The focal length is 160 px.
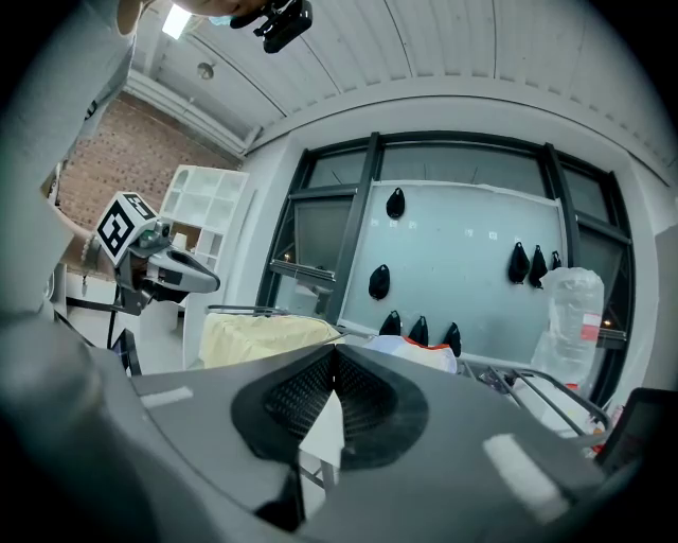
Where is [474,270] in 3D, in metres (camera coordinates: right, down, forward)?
(0.900, 0.044, 0.852)

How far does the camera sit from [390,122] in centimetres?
116.1

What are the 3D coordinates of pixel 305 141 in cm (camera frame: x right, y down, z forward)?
(-36.2, -150.0, 167.3)

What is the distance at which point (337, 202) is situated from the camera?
1.510 meters

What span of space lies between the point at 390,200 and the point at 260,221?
4.066ft

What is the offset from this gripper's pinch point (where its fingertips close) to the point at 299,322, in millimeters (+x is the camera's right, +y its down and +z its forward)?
(-153, 208, 577)

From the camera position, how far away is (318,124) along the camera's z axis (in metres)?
1.390

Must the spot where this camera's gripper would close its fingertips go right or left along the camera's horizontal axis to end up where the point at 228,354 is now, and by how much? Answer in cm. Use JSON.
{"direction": "left", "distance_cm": 30.4}

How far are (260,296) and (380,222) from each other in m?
1.408

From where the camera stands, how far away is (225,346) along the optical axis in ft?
1.296

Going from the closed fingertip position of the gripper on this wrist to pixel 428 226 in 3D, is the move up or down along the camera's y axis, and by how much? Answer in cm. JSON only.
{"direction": "up", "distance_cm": 32.7}

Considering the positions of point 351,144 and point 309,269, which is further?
point 351,144

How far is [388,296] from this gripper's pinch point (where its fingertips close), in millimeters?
1082

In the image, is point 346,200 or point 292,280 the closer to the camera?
point 346,200

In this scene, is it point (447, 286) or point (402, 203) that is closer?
point (447, 286)

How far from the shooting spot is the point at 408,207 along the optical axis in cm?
115.0

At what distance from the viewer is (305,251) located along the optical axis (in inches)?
69.77

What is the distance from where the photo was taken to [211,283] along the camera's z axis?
19.5 cm

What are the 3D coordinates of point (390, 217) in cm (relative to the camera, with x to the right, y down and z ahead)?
(43.6, -36.7, 120.9)

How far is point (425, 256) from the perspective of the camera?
3.379 feet

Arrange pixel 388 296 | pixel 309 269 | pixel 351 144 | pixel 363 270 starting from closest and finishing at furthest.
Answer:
pixel 388 296
pixel 363 270
pixel 309 269
pixel 351 144

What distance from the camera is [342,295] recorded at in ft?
3.899

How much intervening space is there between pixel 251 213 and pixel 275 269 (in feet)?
2.172

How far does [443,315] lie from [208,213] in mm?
2144

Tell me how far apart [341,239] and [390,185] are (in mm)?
656

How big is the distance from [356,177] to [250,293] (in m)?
1.630

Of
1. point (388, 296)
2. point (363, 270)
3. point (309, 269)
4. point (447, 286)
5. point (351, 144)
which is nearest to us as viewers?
point (447, 286)
